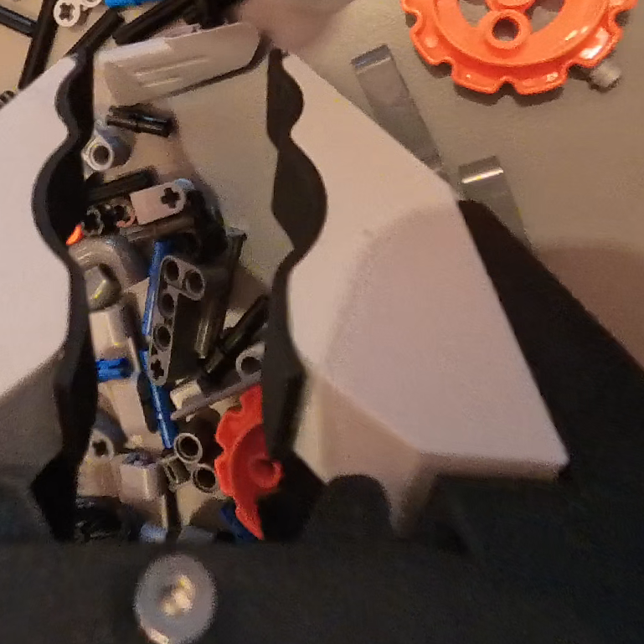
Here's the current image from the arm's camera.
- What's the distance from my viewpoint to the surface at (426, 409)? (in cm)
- 7.5 cm
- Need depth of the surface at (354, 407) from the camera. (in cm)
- 7.3 cm
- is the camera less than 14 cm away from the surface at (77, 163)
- Yes
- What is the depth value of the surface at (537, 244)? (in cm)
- 15.0 cm
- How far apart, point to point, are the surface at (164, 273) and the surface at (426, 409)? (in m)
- 0.097 m
